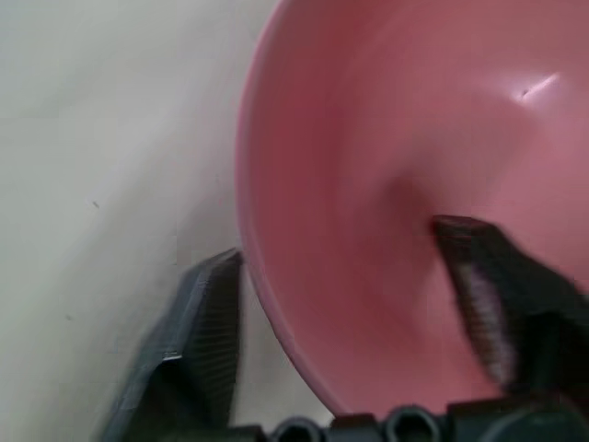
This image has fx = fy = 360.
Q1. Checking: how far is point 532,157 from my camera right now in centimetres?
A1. 11.5

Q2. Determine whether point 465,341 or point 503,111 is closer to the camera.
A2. point 465,341

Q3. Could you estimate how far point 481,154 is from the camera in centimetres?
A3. 11.3

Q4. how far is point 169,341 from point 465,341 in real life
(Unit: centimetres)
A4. 5.8

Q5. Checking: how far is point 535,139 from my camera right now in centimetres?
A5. 11.4

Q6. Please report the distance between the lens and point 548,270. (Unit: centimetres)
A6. 6.9

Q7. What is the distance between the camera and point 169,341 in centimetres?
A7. 6.7

